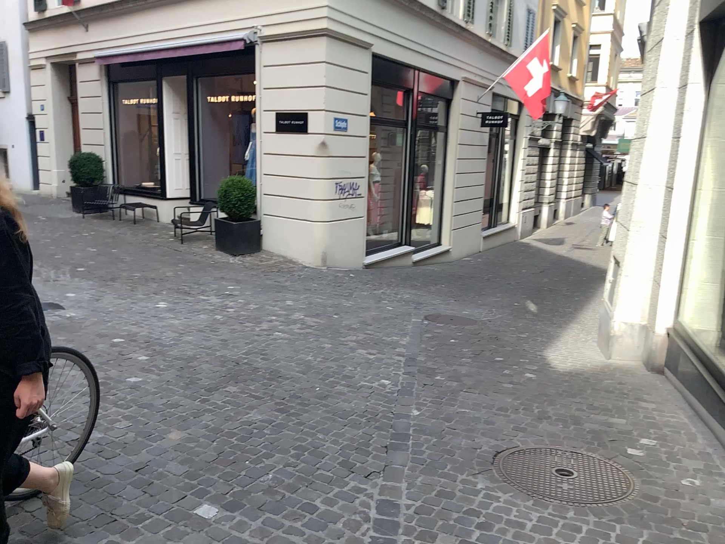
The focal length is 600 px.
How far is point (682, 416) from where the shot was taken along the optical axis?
13.9ft

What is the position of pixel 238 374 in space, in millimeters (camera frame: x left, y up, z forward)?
(909, -780, 4621)

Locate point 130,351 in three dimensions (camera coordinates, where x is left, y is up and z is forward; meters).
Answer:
(1.83, -0.64, 4.88)

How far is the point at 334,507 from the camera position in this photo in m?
2.81

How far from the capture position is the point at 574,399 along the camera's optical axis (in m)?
4.56

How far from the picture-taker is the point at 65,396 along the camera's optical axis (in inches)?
152

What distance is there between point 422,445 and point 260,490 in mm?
1120

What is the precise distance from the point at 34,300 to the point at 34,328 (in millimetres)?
87

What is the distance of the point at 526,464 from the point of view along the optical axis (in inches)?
134

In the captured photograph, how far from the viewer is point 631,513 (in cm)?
288

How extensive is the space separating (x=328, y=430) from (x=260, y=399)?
25.5 inches

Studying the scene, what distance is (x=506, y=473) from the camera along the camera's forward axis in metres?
3.28

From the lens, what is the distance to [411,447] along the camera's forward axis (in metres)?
3.57

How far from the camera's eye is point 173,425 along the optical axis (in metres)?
3.57

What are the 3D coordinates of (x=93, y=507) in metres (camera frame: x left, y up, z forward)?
(1.15, -1.02, 2.62)

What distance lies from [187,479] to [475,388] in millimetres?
2529
